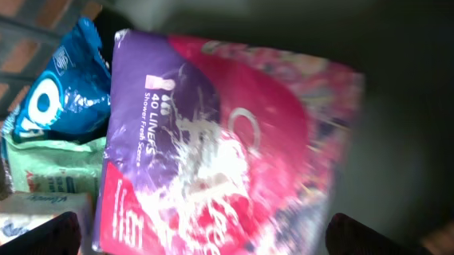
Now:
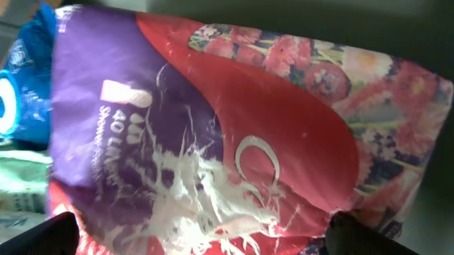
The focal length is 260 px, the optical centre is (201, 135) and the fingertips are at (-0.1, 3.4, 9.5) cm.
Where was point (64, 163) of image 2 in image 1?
[118, 136]
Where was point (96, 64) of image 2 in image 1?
[141, 66]
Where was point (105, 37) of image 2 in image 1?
[148, 49]
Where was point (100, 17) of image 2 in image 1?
[144, 38]
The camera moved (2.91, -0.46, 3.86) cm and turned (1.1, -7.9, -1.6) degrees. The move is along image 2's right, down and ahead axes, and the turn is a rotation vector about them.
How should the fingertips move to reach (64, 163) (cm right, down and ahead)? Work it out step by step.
Match in image 1: (118, 136)
Lens distortion: small
Corrected for the turn = (118, 136) rotated by (-1.1, 7.9, 1.6) degrees = (156, 139)
Disparity in x = 156 - 64 = 92 px
Pixels from centre = 156 - 201 = -45 px
Depth = (focal length * move right - pixels from centre * move ahead) / disparity = (260 * 2.91 - (-45) * 3.86) / 92 = (756.6 - (-173.7)) / 92 = 930.3 / 92 = 10.1 cm
Right of the camera = (x - centre x) * depth / focal length = (64 - 201) * 10.1 / 260 = -5.3 cm
Down from the camera = (y - centre y) * depth / focal length = (163 - 135) * 10.1 / 260 = 1.1 cm
Offset = (right, down, depth) - fingertips = (-5.3, 1.1, 10.1) - (-0.1, 3.4, 9.5) = (-5.2, -2.3, 0.6) cm
Is that point where the fingertips would close? no
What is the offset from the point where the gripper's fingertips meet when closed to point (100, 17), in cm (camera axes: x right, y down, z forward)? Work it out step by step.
Match in image 1: (144, 38)
Lens distortion: small
Corrected for the turn = (144, 38) rotated by (-1.1, 7.9, 1.6) degrees = (184, 44)
Disparity in x = 184 - 100 = 84 px
Pixels from centre = 184 - 201 = -17 px
Depth = (focal length * move right - pixels from centre * move ahead) / disparity = (260 * 2.91 - (-17) * 3.86) / 84 = (756.6 - (-65.62)) / 84 = 822.22 / 84 = 9.8 cm
Right of the camera = (x - centre x) * depth / focal length = (100 - 201) * 9.8 / 260 = -3.8 cm
Down from the camera = (y - centre y) * depth / focal length = (17 - 135) * 9.8 / 260 = -4.4 cm
Offset = (right, down, depth) - fingertips = (-3.8, -4.4, 9.8) - (-0.1, 3.4, 9.5) = (-3.7, -7.8, 0.3) cm
Is that point where the fingertips would close? no
